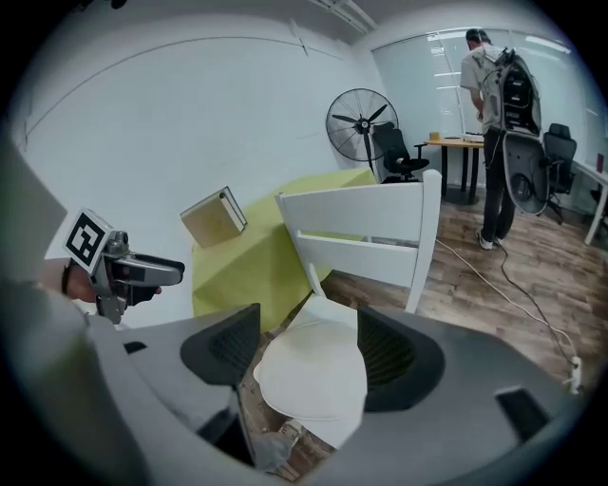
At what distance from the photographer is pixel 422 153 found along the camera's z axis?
180.0 cm

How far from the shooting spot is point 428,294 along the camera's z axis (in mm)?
744

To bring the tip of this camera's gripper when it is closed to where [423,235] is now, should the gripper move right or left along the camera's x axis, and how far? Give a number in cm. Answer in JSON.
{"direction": "right", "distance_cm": 20.6}

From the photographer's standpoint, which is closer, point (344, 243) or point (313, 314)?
point (344, 243)

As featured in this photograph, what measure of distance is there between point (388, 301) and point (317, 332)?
660 mm

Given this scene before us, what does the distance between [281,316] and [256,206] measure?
1.948ft

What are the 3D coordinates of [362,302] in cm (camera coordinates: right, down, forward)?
(39.7, 44.2, 92.0)

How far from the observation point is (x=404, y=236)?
23.2 cm

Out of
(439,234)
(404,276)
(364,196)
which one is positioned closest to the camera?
(364,196)

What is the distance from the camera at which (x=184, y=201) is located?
0.703m

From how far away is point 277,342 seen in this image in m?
0.447

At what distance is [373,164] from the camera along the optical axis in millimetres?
2069

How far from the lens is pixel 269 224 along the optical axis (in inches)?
18.59

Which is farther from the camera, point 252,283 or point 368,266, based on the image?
point 252,283

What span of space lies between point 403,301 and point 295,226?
895mm

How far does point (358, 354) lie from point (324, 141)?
1659 millimetres

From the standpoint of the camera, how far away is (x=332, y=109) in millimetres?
1186

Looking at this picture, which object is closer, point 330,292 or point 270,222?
point 270,222

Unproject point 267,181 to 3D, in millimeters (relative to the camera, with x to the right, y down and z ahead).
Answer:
(-289, -437, 1028)

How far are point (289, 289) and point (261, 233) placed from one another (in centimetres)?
22.8

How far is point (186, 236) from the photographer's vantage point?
29.32 inches

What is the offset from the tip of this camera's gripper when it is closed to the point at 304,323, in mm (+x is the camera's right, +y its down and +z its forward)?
(3, 261, 385)

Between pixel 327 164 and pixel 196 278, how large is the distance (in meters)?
1.483

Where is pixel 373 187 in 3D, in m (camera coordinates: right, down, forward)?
(0.115, -0.088, 0.222)

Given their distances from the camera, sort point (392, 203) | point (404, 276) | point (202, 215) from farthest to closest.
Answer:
1. point (202, 215)
2. point (404, 276)
3. point (392, 203)

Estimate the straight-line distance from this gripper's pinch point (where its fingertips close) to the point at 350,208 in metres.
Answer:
0.223

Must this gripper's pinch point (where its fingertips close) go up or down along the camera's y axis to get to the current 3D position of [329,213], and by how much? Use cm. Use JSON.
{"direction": "up", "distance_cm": 11.1}
